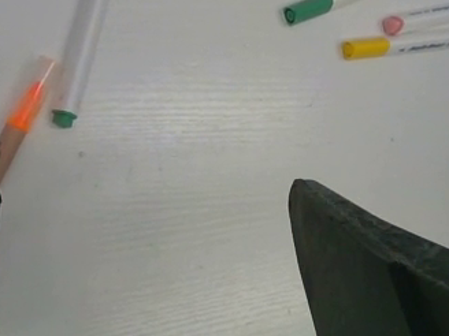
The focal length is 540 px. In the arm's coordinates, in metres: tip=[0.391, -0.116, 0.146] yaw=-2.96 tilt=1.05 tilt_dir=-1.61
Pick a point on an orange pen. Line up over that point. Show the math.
Orange pen: pixel (21, 116)
Where the gripper would land: (57, 192)
Gap right in the image ~ -0.021 m
Gap up in the image ~ 0.037 m
Image right, in the arm's axes = (cos(yaw), sin(yaw)) = (cos(-2.96), sin(-2.96)) = (-0.984, -0.181)
Image up, in the arm's axes = (-sin(yaw), cos(yaw)) = (0.181, -0.984)
Move = gap right * image right + gap up * image up = -0.021 * (-0.984, -0.181) + 0.037 * (0.181, -0.984) = (0.027, -0.033) m
Target = tip + move = (0.391, -0.116) + (0.027, -0.033) = (0.418, -0.149) m
Length of the move = sqrt(0.027**2 + (-0.033)**2) = 0.043 m
Already lined up (within 0.02 m)? 0.043 >= 0.02, so no
